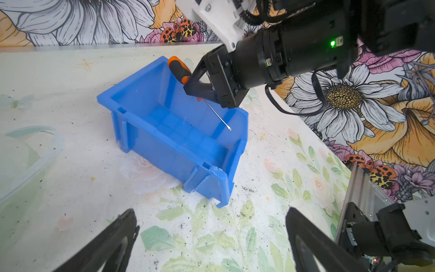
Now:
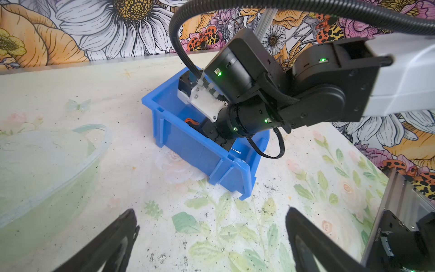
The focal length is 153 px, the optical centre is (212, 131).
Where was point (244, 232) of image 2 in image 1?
[222, 240]
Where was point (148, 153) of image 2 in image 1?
[111, 159]
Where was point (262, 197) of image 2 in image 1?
[240, 200]
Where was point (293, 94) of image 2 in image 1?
moved
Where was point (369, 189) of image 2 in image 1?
[336, 183]
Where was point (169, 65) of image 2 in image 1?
[139, 56]
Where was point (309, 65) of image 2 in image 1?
moved
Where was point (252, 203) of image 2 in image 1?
[230, 208]
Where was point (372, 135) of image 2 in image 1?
[338, 132]
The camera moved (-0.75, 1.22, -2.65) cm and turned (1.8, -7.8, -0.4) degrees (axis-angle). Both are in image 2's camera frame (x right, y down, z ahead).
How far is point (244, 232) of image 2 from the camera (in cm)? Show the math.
Same point in image 1: (222, 240)
Lens distortion: small, but non-square pixels can throw off triangulation
Estimated depth ≈ 28.7 cm
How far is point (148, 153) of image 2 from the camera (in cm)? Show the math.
Same point in image 1: (111, 159)
Lens distortion: small
With the camera's turn undone = (111, 159) rotated by (-1.8, 7.8, 0.4) degrees = (138, 161)
Parallax in x = 138 - 148 = -10 px
Pixels from centre = 138 - 212 = -74 px
Depth = (focal length * move right - pixels from centre * move ahead) / parallax = (153 * (-0.75) - (-74) * (-2.65)) / (-10) = (-114.75 - 196.1) / (-10) = -310.85 / (-10) = 31.1 cm
